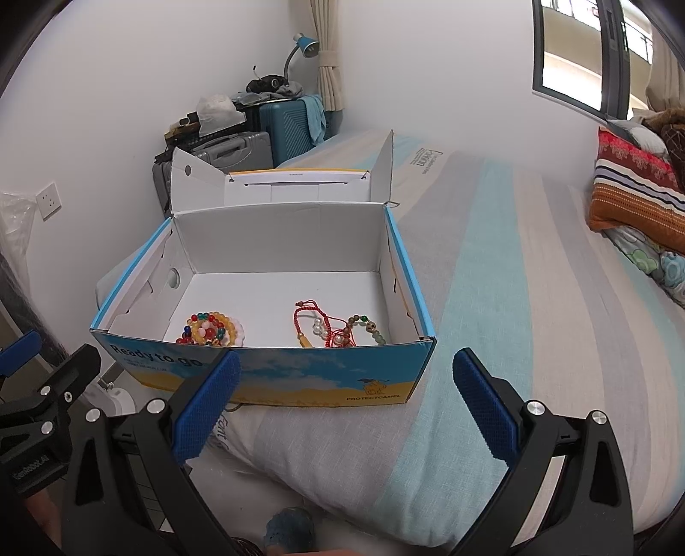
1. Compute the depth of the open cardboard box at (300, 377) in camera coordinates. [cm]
I'd say 20.6 centimeters.
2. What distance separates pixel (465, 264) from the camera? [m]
It's about 0.451 meters away.
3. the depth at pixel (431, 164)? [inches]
About 36.5 inches from the camera.
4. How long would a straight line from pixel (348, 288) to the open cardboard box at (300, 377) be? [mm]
Close to 203 millimeters.
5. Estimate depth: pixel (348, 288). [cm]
39.3 centimeters or so.
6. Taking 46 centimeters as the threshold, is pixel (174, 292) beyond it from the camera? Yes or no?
no
